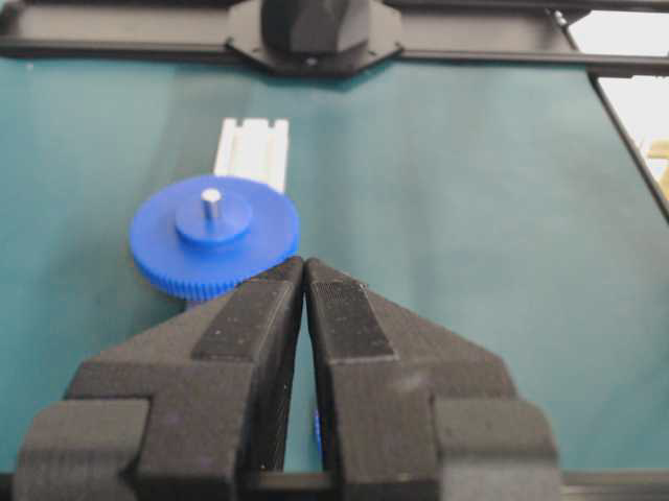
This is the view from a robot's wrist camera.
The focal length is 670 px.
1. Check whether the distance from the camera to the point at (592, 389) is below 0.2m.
nope
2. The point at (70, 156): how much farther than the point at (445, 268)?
0.106m
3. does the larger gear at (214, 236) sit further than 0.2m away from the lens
yep
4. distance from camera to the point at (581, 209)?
0.634m
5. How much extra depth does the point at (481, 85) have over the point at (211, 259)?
0.360m
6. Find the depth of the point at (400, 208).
0.626m
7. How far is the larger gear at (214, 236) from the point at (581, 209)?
0.364m
